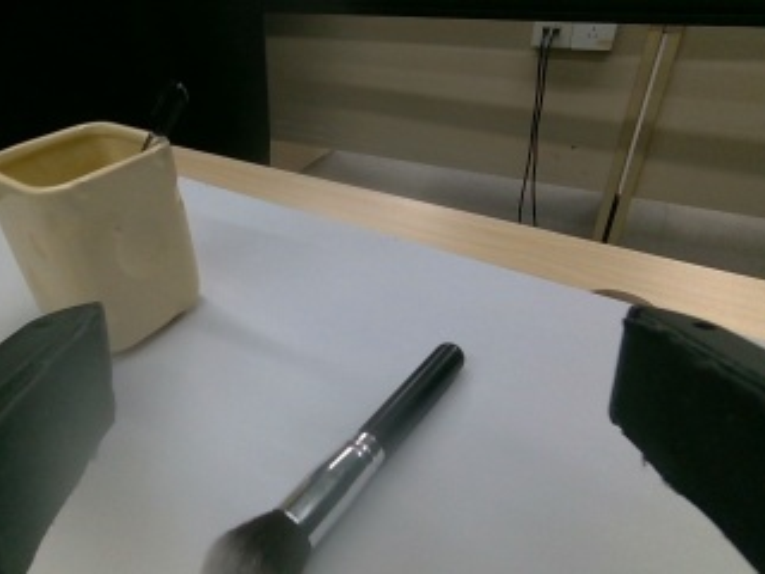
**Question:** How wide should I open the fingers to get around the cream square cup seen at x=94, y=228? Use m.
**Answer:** about 0.095 m

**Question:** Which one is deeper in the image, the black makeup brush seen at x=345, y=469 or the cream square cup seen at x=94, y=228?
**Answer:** the cream square cup

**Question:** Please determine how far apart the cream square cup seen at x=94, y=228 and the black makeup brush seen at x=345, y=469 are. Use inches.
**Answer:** about 6.5 in

